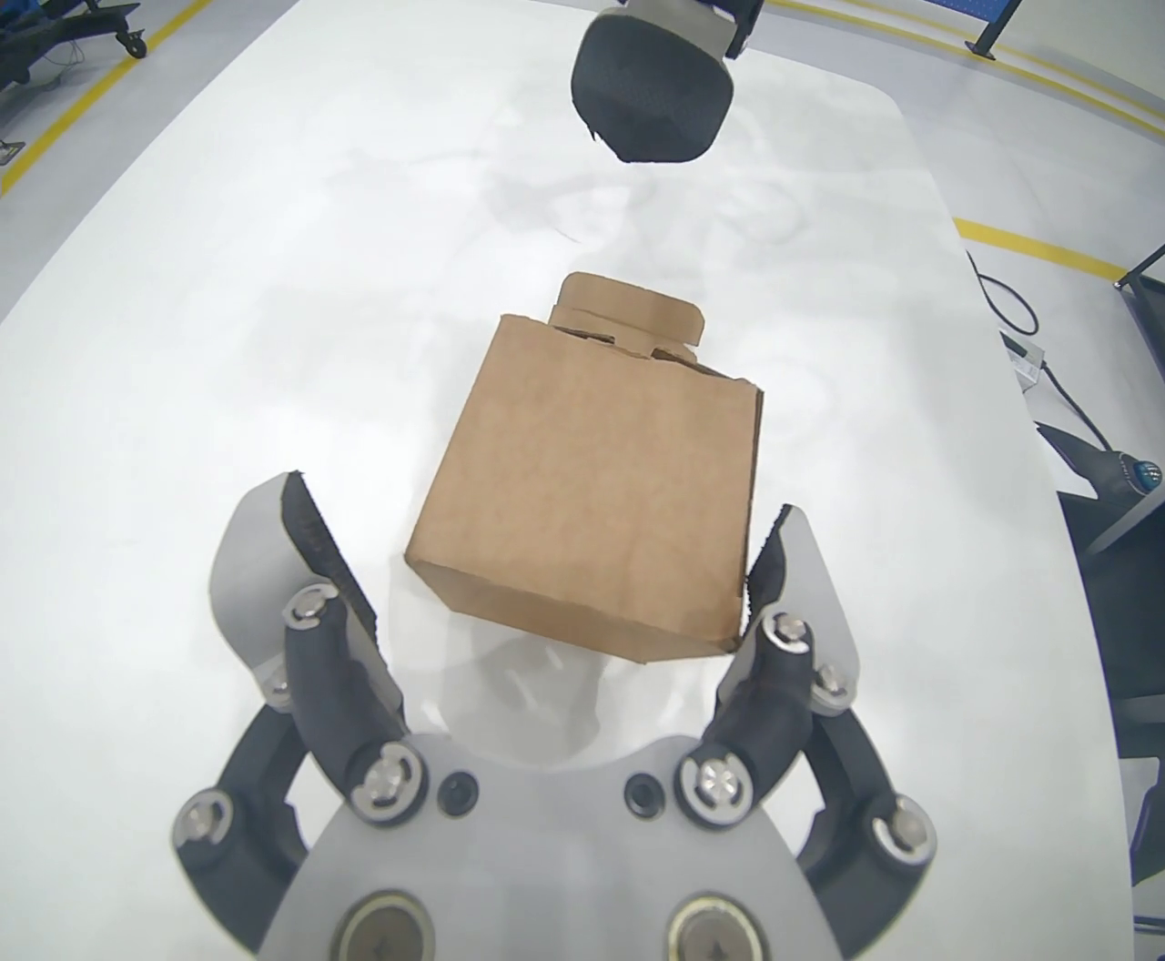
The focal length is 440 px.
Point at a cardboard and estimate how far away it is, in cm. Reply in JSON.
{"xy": [588, 505], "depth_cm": 10.3}
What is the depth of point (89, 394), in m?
0.191
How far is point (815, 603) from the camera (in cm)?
9.1
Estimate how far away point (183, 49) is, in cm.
145.2
